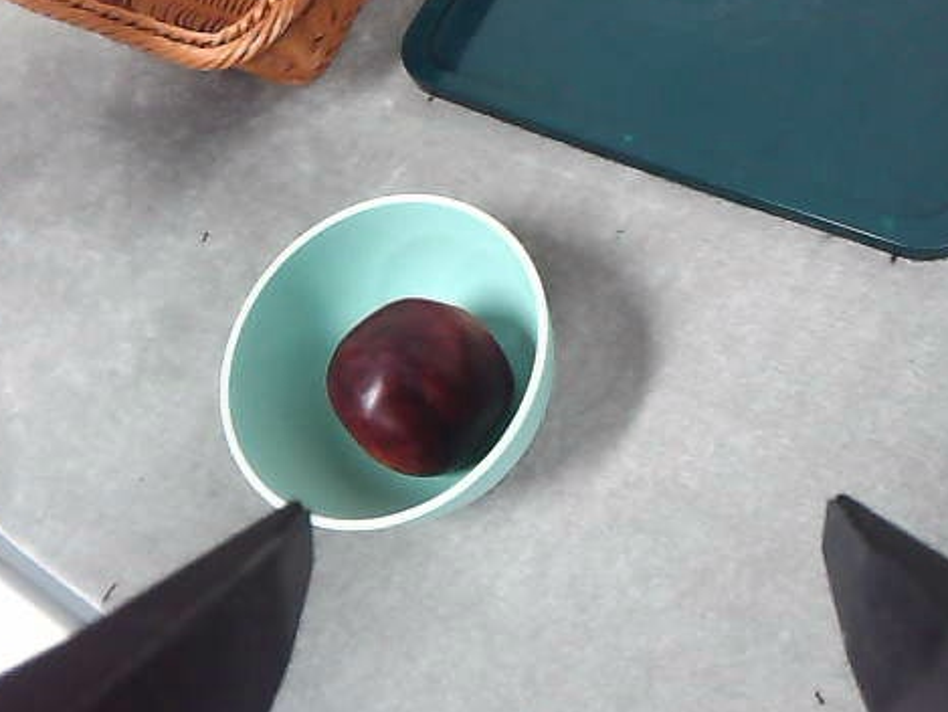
<question>distance from fingertips to the dark tray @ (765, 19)?</question>
<answer>30.6 cm</answer>
